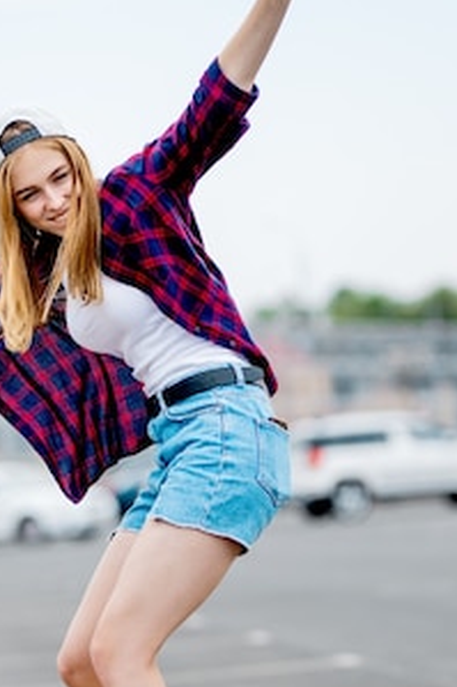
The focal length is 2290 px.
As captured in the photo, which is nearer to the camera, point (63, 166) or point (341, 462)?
point (63, 166)

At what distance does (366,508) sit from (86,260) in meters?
38.3

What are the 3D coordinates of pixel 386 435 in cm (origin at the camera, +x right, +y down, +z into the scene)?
(303, 176, 4395)

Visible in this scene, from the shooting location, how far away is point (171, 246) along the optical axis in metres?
5.17

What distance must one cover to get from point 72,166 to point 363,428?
38804 millimetres

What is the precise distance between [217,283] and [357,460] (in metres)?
38.3

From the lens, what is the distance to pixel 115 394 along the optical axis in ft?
17.8

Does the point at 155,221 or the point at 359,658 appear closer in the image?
the point at 155,221

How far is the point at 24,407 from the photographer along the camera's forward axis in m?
5.51

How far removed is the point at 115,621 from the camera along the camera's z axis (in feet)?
16.9

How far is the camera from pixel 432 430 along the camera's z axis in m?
44.6

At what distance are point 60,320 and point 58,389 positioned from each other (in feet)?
0.54

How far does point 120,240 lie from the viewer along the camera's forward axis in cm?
515

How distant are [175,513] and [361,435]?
3871 cm

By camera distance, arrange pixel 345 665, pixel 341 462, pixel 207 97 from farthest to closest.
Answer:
pixel 341 462 > pixel 345 665 > pixel 207 97

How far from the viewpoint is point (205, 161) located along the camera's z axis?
203 inches

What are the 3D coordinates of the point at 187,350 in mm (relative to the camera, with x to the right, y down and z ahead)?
(-95, 16, 5265)

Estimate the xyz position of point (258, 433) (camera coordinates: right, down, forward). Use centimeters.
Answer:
(7, 21, 525)

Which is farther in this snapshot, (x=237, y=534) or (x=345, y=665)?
(x=345, y=665)

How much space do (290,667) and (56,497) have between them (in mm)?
31668

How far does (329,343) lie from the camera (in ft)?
237

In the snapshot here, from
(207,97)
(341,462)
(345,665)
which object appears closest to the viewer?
(207,97)

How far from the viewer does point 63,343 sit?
545cm
